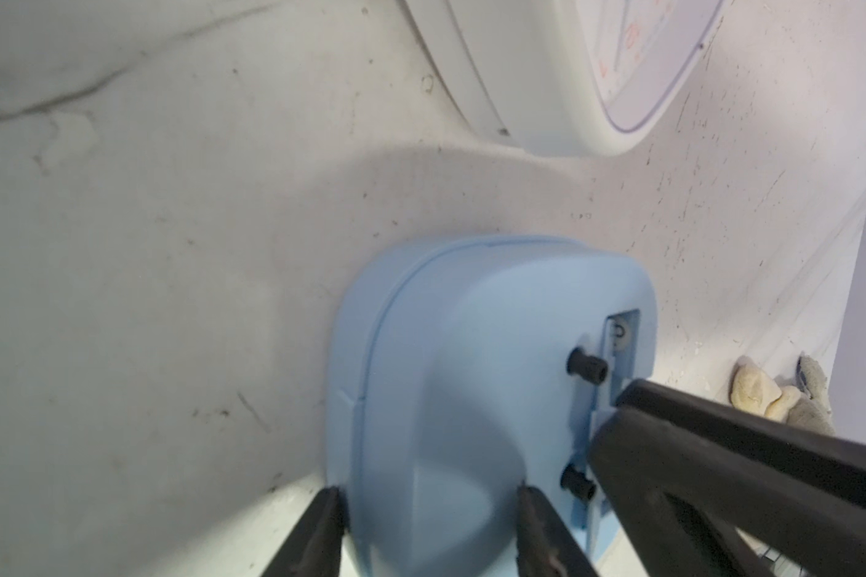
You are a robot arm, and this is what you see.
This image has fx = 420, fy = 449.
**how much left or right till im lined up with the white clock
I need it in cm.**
2.4 cm right

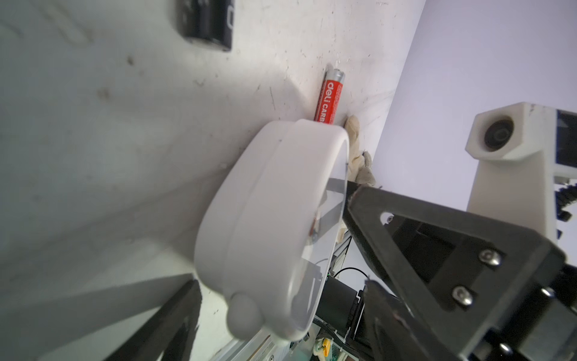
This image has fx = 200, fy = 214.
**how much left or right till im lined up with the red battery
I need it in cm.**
3.4 cm right

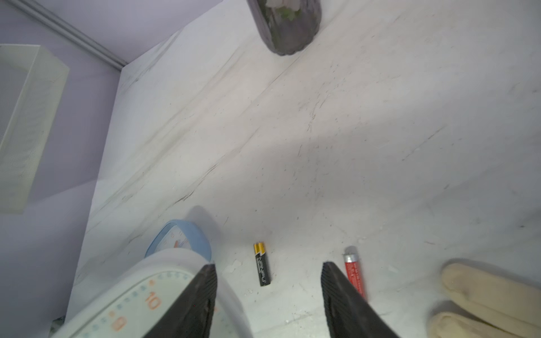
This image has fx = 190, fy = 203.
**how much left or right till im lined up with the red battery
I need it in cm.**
8.9 cm right

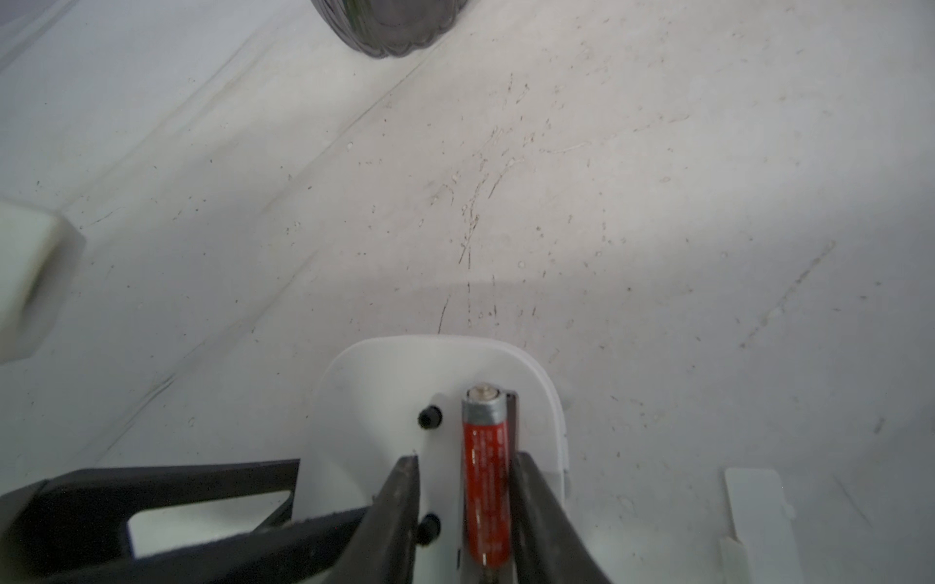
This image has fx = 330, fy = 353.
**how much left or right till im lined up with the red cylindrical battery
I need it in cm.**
0.6 cm right

